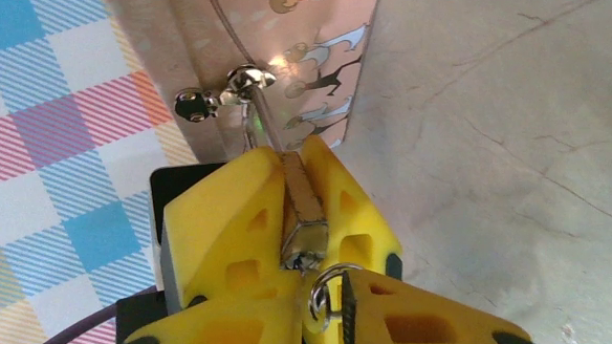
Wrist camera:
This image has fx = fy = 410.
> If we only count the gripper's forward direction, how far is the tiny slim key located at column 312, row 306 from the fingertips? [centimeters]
0.5
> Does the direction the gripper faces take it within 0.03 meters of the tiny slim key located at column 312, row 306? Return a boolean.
True
